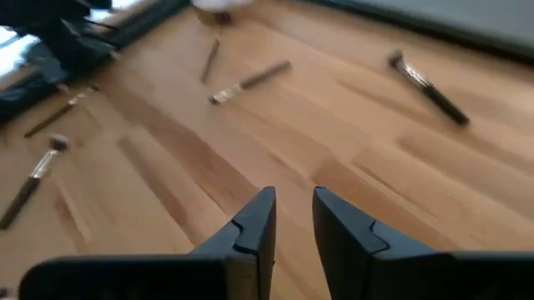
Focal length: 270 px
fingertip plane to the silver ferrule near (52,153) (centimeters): 26.6
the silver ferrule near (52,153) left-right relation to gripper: left
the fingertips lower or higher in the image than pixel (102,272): higher
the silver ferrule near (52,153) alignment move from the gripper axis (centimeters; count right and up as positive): [-33.1, -8.6]
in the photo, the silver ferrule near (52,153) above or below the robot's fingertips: above
